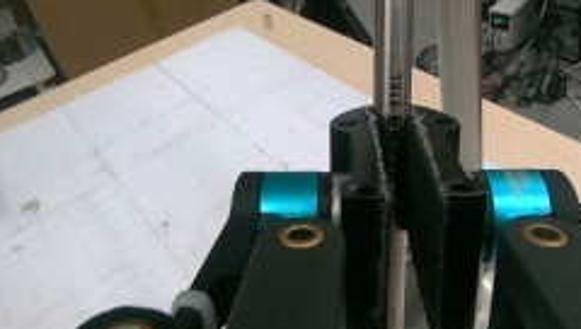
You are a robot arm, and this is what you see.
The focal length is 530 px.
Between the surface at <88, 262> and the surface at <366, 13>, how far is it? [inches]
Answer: 72.3 inches
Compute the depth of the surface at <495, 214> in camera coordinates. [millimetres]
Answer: 81 millimetres
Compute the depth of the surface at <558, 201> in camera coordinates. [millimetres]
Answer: 80 millimetres
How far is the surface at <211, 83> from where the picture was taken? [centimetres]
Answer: 65.4 centimetres
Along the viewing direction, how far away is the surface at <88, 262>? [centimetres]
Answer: 46.2 centimetres
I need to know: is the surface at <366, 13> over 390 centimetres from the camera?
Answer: No
